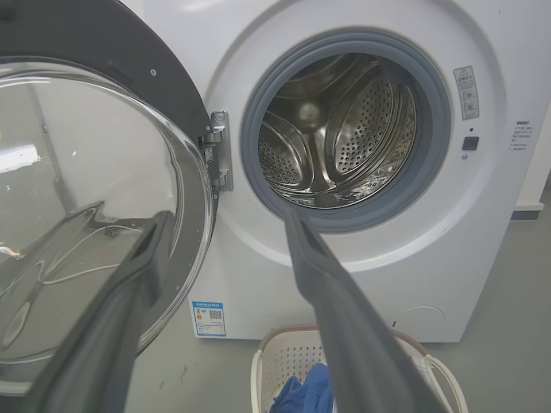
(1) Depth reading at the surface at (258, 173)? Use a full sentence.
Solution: The camera sees the surface at (258, 173) at a depth of 501 mm.
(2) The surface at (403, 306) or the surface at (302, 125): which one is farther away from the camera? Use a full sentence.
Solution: As for the surface at (403, 306) and the surface at (302, 125), the farther away is the surface at (302, 125).
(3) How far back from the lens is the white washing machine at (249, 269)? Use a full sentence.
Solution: The distance from the camera to the white washing machine at (249, 269) comes out to 569 mm.
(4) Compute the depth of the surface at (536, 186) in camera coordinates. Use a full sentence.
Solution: The distance between the lens and the surface at (536, 186) is 1148 mm.
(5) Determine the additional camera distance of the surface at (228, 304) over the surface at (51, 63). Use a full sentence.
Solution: The additional distance from the camera to the surface at (228, 304), beyond the surface at (51, 63), is 394 mm.
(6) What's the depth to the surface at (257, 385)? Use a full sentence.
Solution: The camera is separated from the surface at (257, 385) by 457 mm.
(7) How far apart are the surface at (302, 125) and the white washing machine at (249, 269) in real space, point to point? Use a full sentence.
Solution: Taking depth into account, the surface at (302, 125) and the white washing machine at (249, 269) are 470 mm apart.
